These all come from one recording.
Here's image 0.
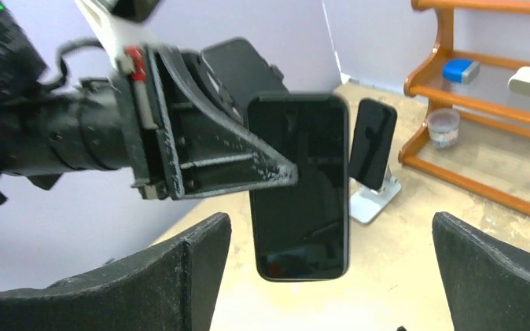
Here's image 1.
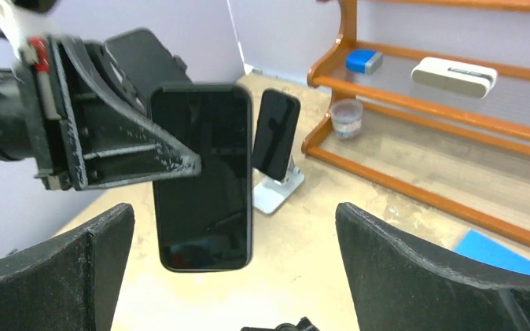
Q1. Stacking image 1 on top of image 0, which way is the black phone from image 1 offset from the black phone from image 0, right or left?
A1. left

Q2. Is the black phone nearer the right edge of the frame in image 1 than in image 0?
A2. no

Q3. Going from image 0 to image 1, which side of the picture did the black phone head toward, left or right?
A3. left

